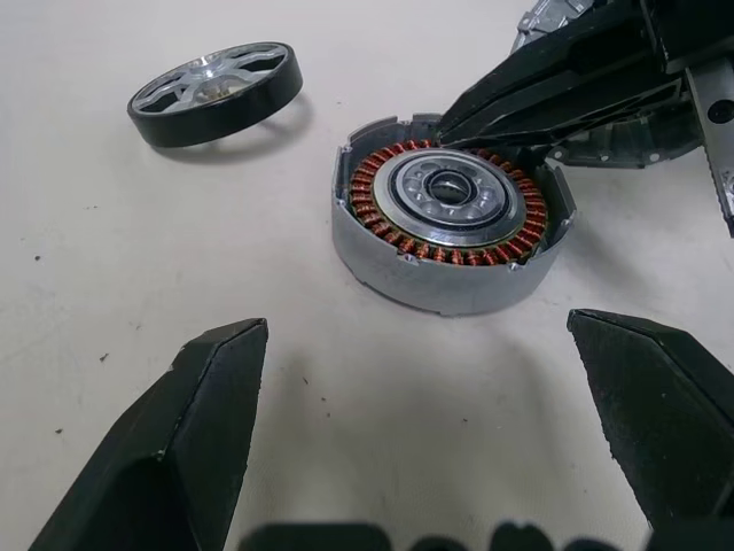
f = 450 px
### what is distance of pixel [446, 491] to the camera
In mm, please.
117

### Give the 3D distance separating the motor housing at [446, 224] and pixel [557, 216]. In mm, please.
44

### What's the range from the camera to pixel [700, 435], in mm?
65

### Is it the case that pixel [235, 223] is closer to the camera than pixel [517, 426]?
No.

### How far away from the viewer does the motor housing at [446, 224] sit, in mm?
143

